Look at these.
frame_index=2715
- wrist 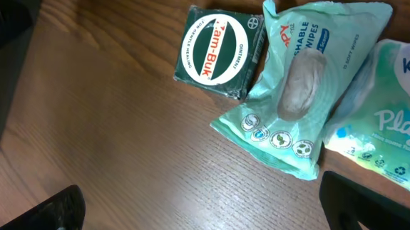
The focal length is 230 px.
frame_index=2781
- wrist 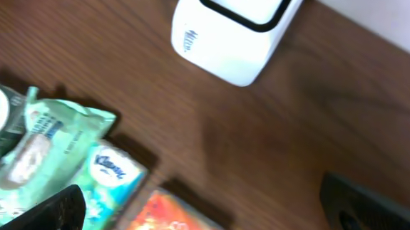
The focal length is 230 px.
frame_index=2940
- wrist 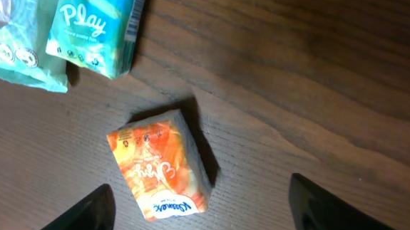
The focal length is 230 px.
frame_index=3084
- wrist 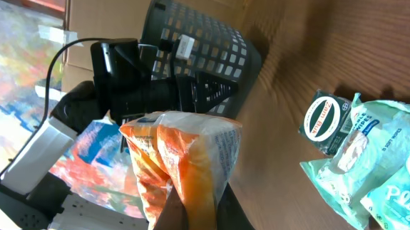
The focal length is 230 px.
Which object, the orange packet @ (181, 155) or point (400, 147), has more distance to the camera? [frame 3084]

Point (400, 147)

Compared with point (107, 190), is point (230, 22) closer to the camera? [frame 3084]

Yes

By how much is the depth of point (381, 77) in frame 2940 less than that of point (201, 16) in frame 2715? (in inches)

1.4 in

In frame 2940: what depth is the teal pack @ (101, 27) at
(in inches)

Roughly 5.4 in

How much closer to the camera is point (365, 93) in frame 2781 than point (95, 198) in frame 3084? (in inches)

38.6 in

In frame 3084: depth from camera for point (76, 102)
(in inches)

Roughly 13.4 in

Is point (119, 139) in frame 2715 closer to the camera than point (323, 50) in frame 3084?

Yes

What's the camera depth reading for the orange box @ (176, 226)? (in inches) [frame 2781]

Roughly 7.0 in

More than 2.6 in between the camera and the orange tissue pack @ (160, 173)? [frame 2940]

Yes

